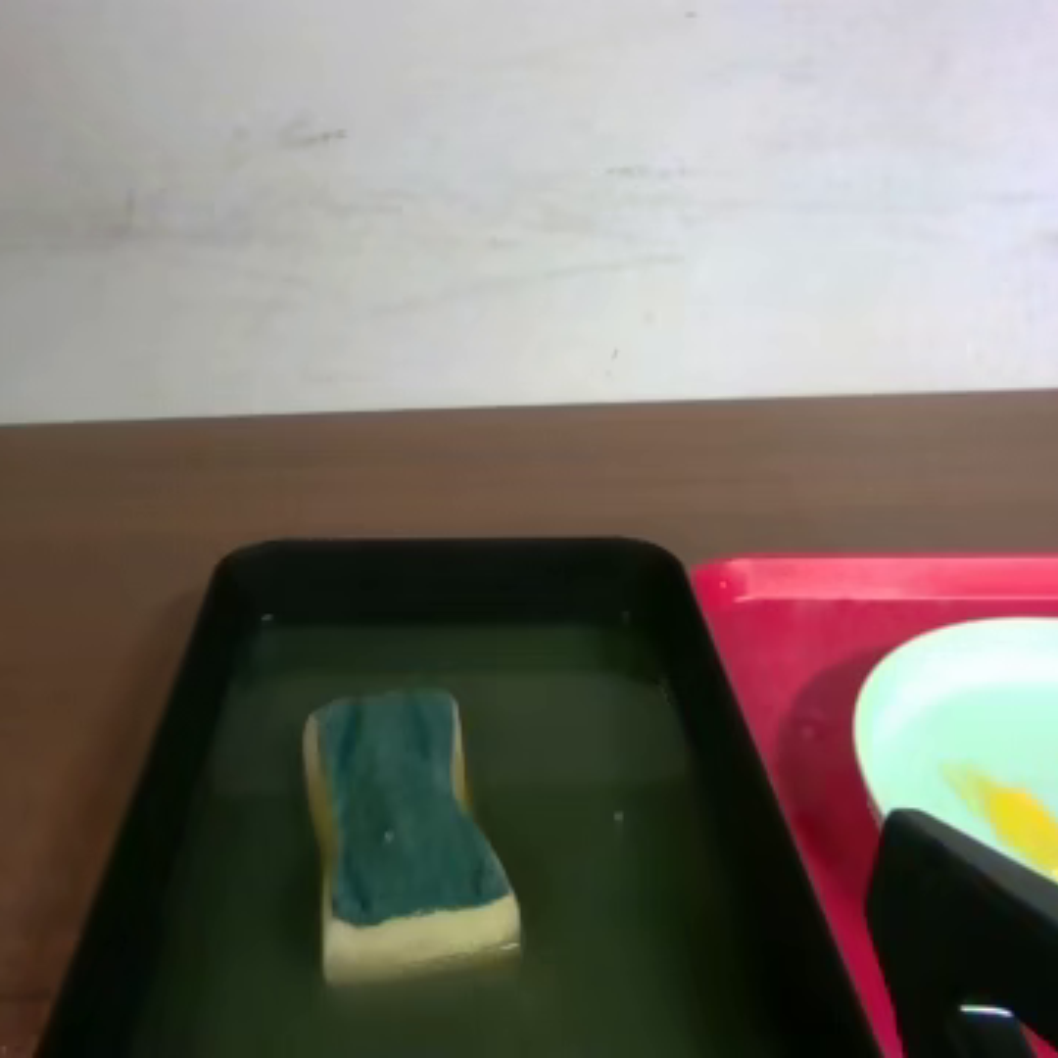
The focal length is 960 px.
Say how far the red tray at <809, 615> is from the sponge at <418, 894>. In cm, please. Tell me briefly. 23.9 centimeters or so.
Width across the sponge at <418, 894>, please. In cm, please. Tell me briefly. About 4.8 centimeters, judging by the image.
